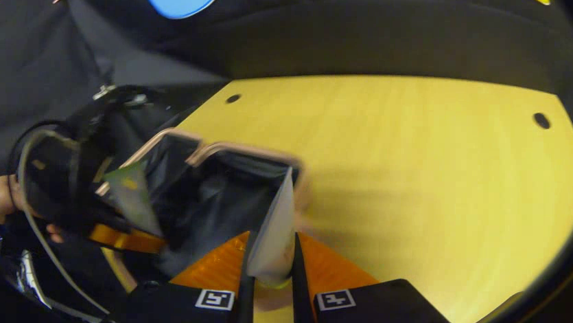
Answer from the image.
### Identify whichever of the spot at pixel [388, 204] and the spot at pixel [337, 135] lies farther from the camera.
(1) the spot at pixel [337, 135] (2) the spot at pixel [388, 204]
(1) the spot at pixel [337, 135]

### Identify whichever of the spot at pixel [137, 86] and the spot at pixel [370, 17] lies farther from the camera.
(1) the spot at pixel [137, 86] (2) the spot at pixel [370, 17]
(1) the spot at pixel [137, 86]

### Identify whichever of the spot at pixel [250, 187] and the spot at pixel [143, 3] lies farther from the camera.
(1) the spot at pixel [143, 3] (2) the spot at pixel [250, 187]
(1) the spot at pixel [143, 3]

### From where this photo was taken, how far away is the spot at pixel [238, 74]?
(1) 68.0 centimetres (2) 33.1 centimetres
(1) 68.0 centimetres

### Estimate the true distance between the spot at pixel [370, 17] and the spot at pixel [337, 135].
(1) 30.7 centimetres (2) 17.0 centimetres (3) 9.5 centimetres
(1) 30.7 centimetres

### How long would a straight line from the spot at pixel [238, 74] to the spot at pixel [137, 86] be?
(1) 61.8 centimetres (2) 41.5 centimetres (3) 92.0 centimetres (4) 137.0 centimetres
(2) 41.5 centimetres

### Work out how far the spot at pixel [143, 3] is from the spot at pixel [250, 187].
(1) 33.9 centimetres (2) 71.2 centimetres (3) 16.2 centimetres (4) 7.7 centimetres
(2) 71.2 centimetres

